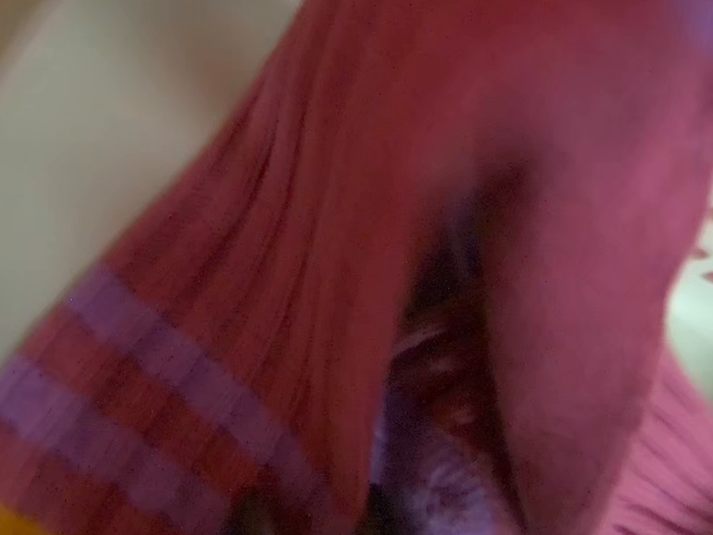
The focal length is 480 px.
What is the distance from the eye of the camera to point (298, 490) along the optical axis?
88mm

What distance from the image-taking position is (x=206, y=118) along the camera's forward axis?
0.322 ft

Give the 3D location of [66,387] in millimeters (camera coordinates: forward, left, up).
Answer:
(82, 51, -20)

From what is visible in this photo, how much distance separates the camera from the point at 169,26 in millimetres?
95

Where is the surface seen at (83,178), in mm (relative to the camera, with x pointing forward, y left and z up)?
(88, 53, 16)

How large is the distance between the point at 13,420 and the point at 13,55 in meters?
0.06

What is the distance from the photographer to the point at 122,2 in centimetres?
9.1

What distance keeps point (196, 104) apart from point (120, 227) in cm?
2.9

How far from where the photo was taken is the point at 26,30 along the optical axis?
81mm

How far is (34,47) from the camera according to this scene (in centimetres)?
8.3

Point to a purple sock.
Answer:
(357, 154)

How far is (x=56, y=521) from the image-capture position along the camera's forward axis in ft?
0.27

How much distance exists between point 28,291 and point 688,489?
0.17 meters

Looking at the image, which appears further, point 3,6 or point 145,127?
point 145,127

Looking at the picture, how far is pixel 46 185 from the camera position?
85 millimetres
